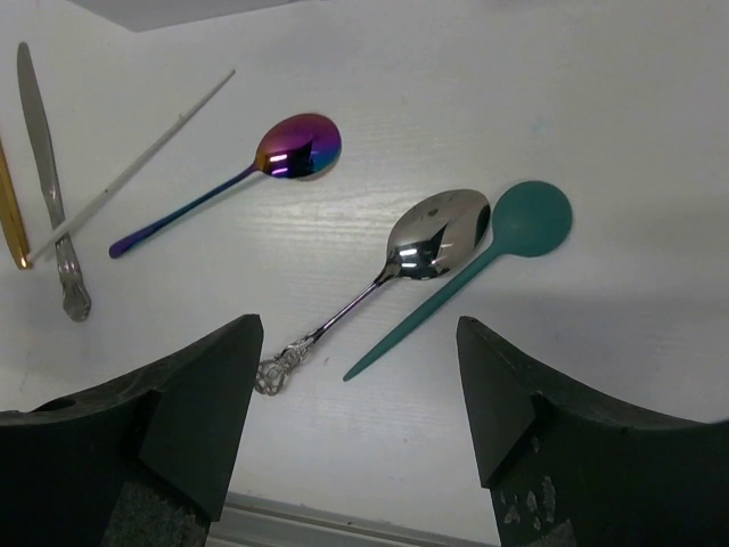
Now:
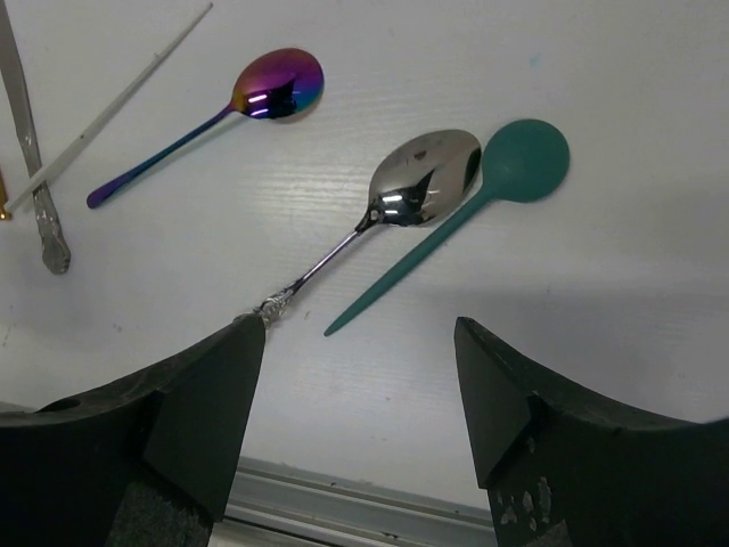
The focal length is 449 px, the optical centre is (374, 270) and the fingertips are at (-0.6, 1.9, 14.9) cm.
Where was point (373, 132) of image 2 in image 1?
[389, 191]
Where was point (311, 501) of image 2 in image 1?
[328, 539]
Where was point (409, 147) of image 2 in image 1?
[423, 205]
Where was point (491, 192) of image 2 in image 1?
[501, 247]
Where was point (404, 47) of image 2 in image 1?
[416, 114]
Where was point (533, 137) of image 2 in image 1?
[538, 197]
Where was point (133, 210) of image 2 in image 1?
[155, 260]
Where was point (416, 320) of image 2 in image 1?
[432, 365]
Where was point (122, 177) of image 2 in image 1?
[145, 229]
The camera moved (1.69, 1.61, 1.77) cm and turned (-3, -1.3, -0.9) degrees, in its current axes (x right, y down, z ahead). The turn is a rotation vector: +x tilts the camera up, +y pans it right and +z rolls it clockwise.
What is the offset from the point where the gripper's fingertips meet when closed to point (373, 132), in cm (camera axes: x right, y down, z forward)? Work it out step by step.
In image 1: (389, 191)
Lens distortion: small
Corrected for the turn = (389, 191) rotated by (3, 1.3, 0.9) degrees = (401, 167)
Disparity in y = 167 - 132 = 35 px
Pixels from centre = 167 - 270 = -103 px
Depth = (focal length * move down - pixels from centre * move ahead) / disparity = (449 * 1.61 - (-103) * 1.77) / 35 = (722.89 - (-182.31)) / 35 = 905.2 / 35 = 25.9 cm
Right of the camera = (x - centre x) * depth / focal length = (373 - 374) * 25.9 / 449 = -0.1 cm
Down from the camera = (y - centre y) * depth / focal length = (132 - 270) * 25.9 / 449 = -8.0 cm
From the fingertips = (right, down, depth) - fingertips = (-0.1, -8.0, 25.9) - (-0.6, 1.9, 14.9) = (0.5, -9.9, 11.0) cm
Would the fingertips close on that exact spot? no
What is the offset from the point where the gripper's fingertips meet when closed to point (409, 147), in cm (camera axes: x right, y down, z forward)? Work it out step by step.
In image 1: (423, 205)
Lens distortion: small
Corrected for the turn = (423, 205) rotated by (3, 1.3, 0.9) degrees = (435, 181)
Disparity in y = 181 - 147 = 34 px
Pixels from centre = 181 - 270 = -89 px
Depth = (focal length * move down - pixels from centre * move ahead) / disparity = (449 * 1.61 - (-89) * 1.77) / 34 = (722.89 - (-157.53)) / 34 = 880.42 / 34 = 25.9 cm
Right of the camera = (x - centre x) * depth / focal length = (409 - 374) * 25.9 / 449 = 2.0 cm
Down from the camera = (y - centre y) * depth / focal length = (147 - 270) * 25.9 / 449 = -7.1 cm
From the fingertips = (right, down, depth) - fingertips = (2.0, -7.1, 25.9) - (-0.6, 1.9, 14.9) = (2.6, -9.0, 11.0) cm
Would the fingertips close on that exact spot? no
